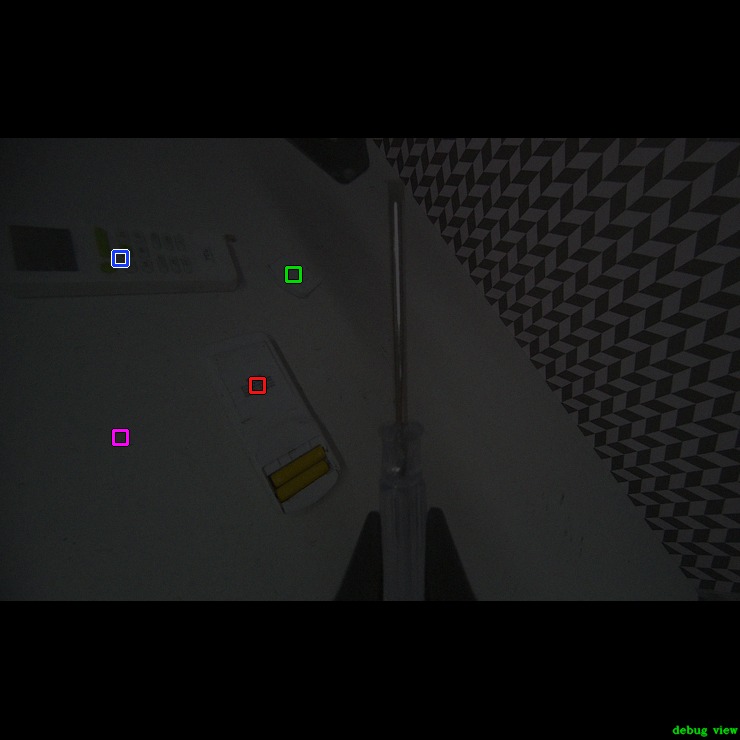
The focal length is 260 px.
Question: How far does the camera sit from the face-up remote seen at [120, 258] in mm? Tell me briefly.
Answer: Estimated at 206 mm.

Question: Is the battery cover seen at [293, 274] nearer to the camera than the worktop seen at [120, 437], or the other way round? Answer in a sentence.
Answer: The worktop is closer.

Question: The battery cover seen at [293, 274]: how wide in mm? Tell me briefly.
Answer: 52 mm or so.

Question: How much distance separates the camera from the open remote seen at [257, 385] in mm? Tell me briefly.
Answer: Roughly 216 mm.

